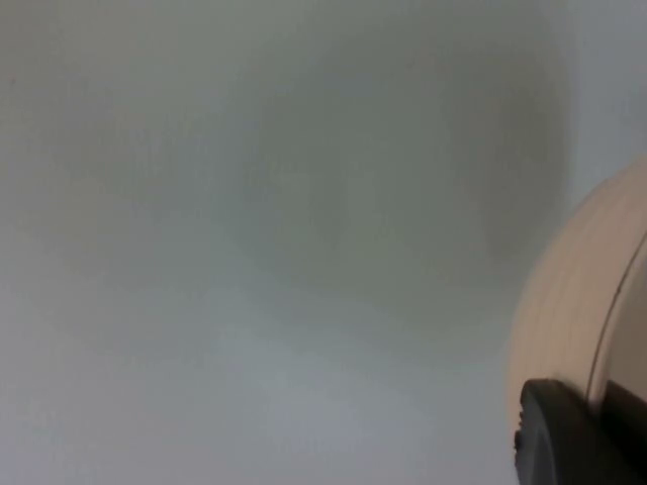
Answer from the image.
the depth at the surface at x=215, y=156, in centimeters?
22.9 cm
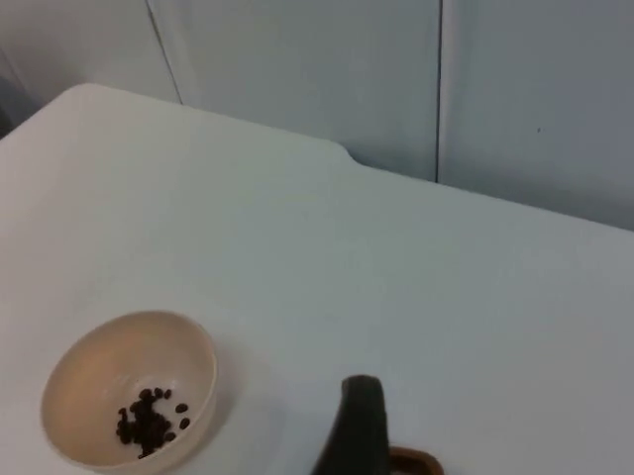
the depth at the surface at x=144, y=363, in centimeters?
56.5 cm
